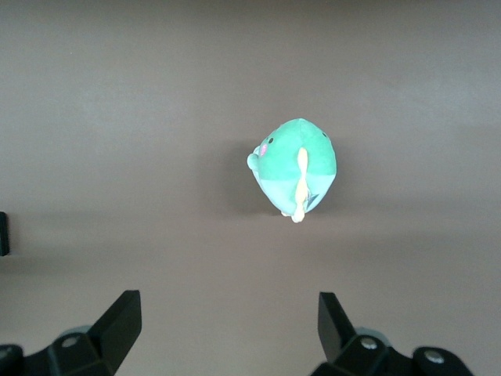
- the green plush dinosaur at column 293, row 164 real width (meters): 0.11
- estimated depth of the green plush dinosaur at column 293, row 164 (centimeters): 37
